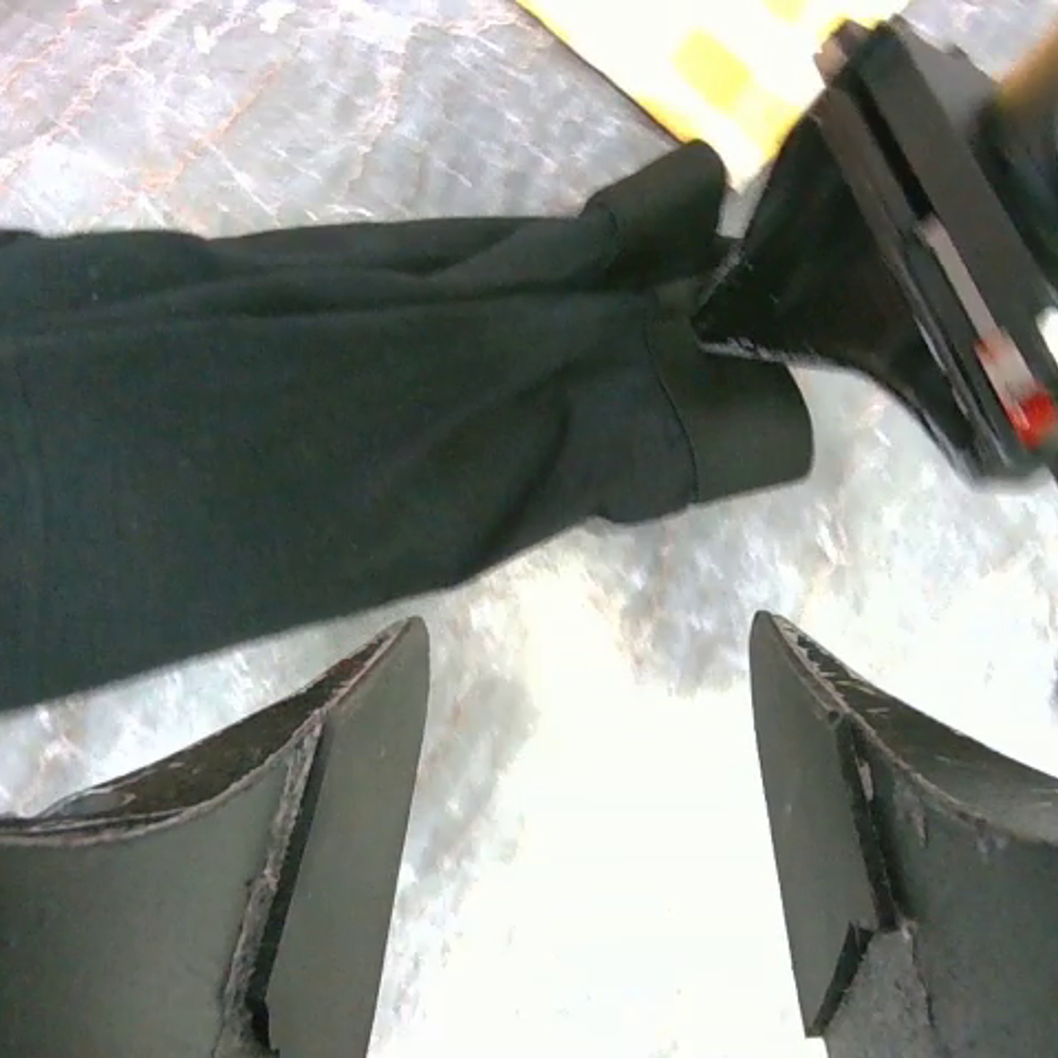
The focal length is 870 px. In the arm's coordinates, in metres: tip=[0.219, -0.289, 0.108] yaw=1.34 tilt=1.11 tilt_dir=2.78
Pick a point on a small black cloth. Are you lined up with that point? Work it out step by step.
Small black cloth: pixel (173, 446)
Going straight down, the gripper lands at: (507, 672)
Offset right in the image ≈ -0.088 m
Offset up in the image ≈ 0.053 m
Image right, in the arm's axes = (cos(yaw), sin(yaw)) = (cos(1.34), sin(1.34)) = (0.229, 0.973)
Image up, in the arm's axes = (-sin(yaw), cos(yaw)) = (-0.973, 0.229)
Move = offset right · image right + offset up · image up = -0.088 · (0.229, 0.973) + 0.053 · (-0.973, 0.229) = (-0.072, -0.073) m
Target = tip + move = (0.219, -0.289) + (-0.072, -0.073) = (0.147, -0.362) m
Distance to move = √((-0.072)² + (-0.073)²) = 0.103 m
Lined up (within 0.02 m)? 0.103 ≥ 0.02, so no
